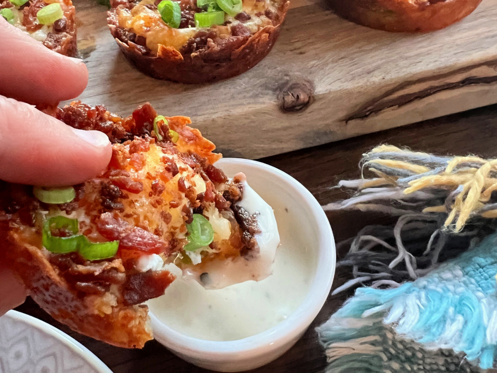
Can you tell how far the crumbled bacon piece at (x=130, y=236) is from the camera (inches)? -> ~6.5 inches
Calculate the distance from the crumbled bacon piece at (x=130, y=236) to the bowl rim at (x=293, y=318). In inches, please. -> ~2.7 inches
What's the depth to the bowl rim (inches)? -> ~8.2 inches
For this image, determine the depth of the point at (x=322, y=173). In inches, please. -> ~11.0 inches
How much extra distance from the camera does the knot in wood at (x=296, y=96) have compared with the point at (x=53, y=212) (inches)? -> ~4.1 inches
How far into the scene is the point at (x=375, y=54), counting from the camera (inches)? -> ~11.2 inches
Estimate how far the point at (x=191, y=191) lies from the point at (x=53, y=212) in the physical scene. In inches, please. -> ~1.5 inches
Taking depth into account, what's the distance between the point at (x=322, y=173) and the knot in wood at (x=296, y=96) (inches)? -> ~1.4 inches
